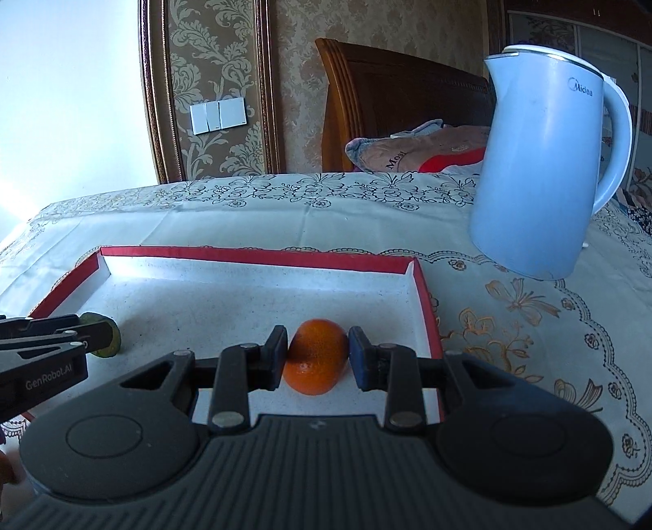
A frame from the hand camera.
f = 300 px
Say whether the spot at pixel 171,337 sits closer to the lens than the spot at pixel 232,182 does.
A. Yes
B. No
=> A. Yes
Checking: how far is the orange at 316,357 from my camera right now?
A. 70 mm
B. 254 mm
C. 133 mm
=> C. 133 mm
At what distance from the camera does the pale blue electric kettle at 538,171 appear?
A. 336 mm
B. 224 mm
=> B. 224 mm
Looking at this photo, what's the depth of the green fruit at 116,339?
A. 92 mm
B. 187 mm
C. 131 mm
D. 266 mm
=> B. 187 mm
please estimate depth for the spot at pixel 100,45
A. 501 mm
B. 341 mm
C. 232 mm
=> A. 501 mm
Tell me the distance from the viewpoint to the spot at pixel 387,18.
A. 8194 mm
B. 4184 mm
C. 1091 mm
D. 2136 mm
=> C. 1091 mm
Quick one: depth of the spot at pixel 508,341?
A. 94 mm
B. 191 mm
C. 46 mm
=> B. 191 mm
